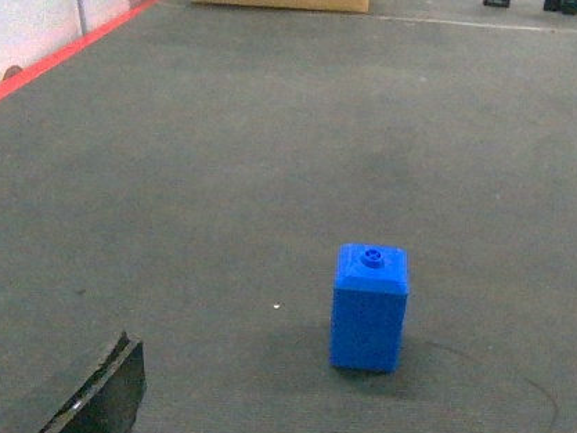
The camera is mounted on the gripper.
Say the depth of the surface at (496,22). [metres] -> 1.350 m
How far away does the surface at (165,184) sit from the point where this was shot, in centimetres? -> 59.4 cm
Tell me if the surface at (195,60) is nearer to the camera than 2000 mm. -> Yes
